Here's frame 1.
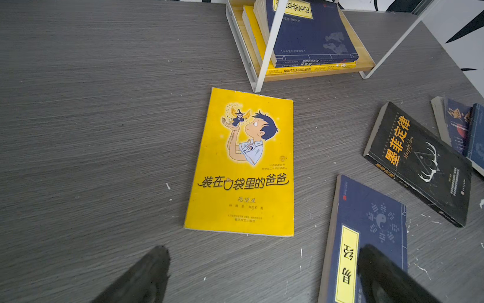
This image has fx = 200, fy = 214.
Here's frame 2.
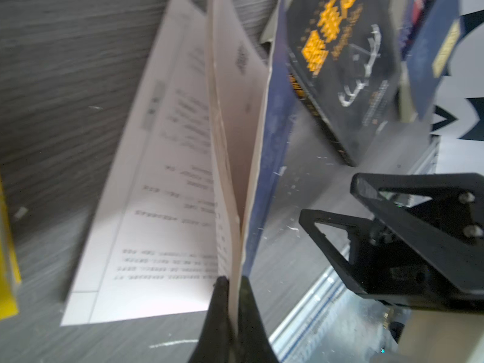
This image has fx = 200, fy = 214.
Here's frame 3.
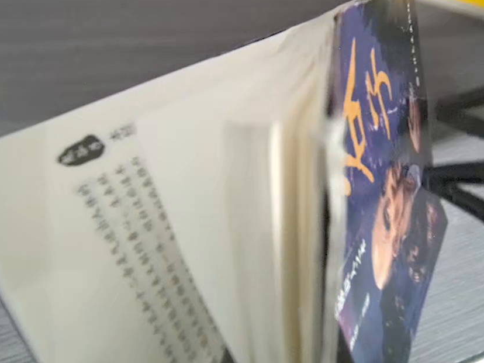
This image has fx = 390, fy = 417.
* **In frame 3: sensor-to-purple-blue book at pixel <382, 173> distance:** 0.160 meters.
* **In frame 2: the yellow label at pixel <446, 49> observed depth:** 0.358 meters.
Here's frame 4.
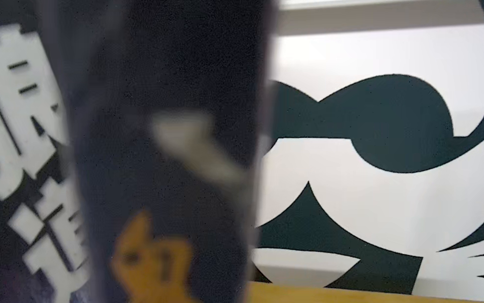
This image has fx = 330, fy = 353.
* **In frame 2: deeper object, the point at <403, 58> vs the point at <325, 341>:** The point at <325, 341>.
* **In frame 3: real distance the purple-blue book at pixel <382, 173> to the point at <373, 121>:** 0.021 meters.
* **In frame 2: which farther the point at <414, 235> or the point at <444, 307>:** The point at <444, 307>.
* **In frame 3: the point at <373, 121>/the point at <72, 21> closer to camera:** The point at <373, 121>.
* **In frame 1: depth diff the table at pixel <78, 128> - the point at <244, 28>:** -0.078 meters.
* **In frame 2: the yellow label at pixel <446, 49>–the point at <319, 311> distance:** 0.467 meters.
